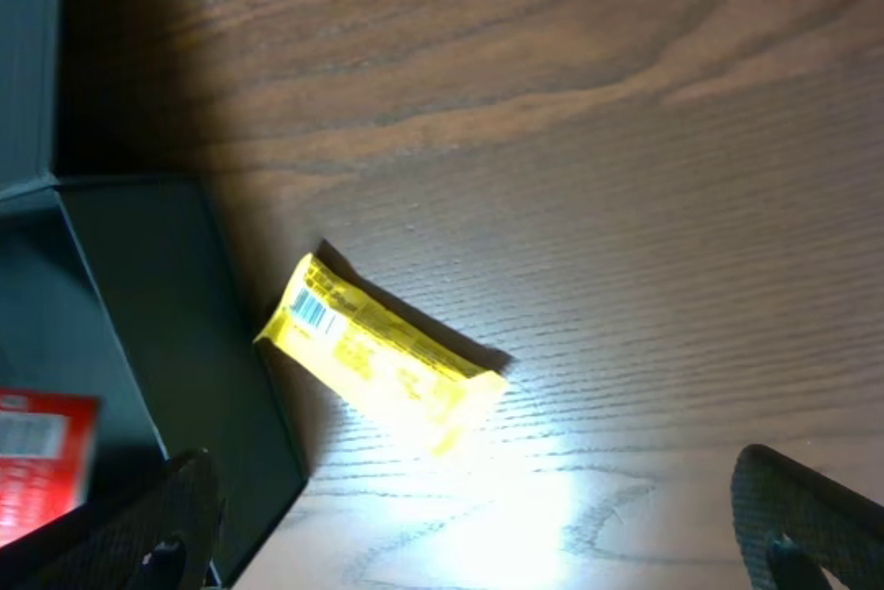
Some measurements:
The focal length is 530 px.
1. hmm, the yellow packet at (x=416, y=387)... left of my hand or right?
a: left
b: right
a
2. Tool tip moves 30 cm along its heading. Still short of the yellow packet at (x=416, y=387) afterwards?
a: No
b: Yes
a
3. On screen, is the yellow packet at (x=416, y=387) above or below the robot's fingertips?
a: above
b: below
a
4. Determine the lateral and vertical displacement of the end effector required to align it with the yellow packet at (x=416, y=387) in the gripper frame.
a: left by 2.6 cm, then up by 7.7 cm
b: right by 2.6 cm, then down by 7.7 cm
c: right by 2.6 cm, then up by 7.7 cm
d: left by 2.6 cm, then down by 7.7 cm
d
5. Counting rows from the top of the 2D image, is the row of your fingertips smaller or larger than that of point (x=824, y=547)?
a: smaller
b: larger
a
